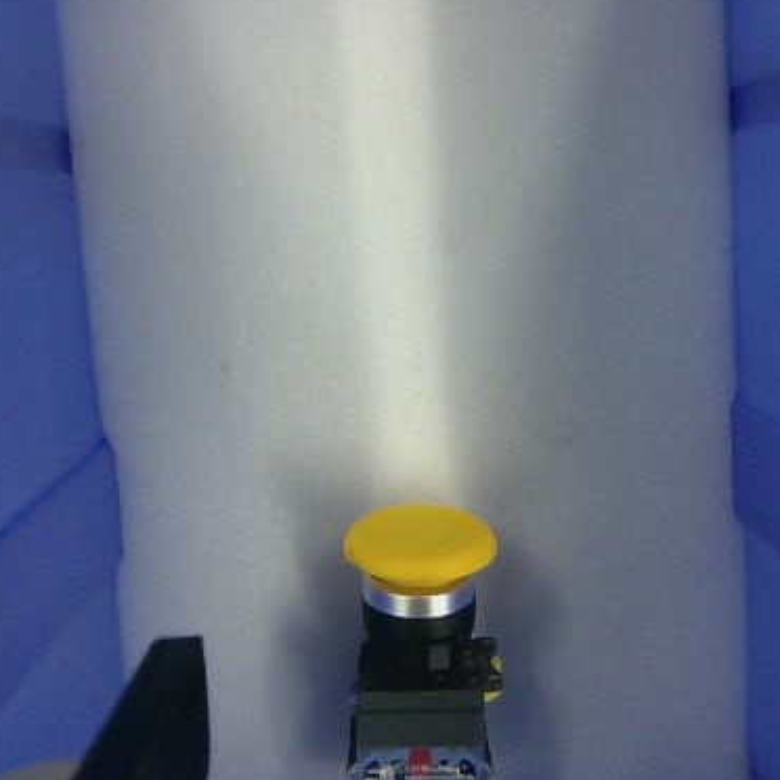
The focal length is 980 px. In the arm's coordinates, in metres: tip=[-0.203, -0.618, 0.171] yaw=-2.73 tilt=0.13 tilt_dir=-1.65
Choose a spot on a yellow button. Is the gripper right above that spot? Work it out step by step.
Yellow button: at (424, 550)
Spot straight below the gripper: (453, 533)
Error right in the picture ≈ -0.008 m
Error up in the picture ≈ -0.003 m
Picture right, in the arm's axes = (cos(yaw), sin(yaw)) = (cos(-2.73), sin(-2.73)) = (-0.916, -0.400)
Picture up, in the arm's axes = (-sin(yaw), cos(yaw)) = (0.400, -0.916)
Move = error right × picture right + error up × picture up = -0.008 × (-0.916, -0.400) + (-0.003) × (0.400, -0.916) = (0.006, 0.006) m
Goal = tip + move = (-0.203, -0.618) + (0.006, 0.006) = (-0.197, -0.612) m
Distance to move = √(0.006² + 0.006²) = 0.008 m
Lined up (within 0.02 m)? 0.008 < 0.02, so yes
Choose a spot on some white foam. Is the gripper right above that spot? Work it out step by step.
White foam: at (401, 147)
Spot straight below the gripper: (453, 533)
Error right in the picture ≈ -0.011 m
Error up in the picture ≈ 0.100 m
Picture right, in the arm's axes = (cos(yaw), sin(yaw)) = (cos(-2.73), sin(-2.73)) = (-0.916, -0.400)
Picture up, in the arm's axes = (-sin(yaw), cos(yaw)) = (0.400, -0.916)
Move = error right × picture right + error up × picture up = -0.011 × (-0.916, -0.400) + 0.100 × (0.400, -0.916) = (0.050, -0.087) m
Goal = tip + move = (-0.203, -0.618) + (0.050, -0.087) = (-0.153, -0.705) m
Distance to move = √(0.050² + (-0.087)²) = 0.100 m
Lined up (within 0.02 m)? 0.100 ≥ 0.02, so no
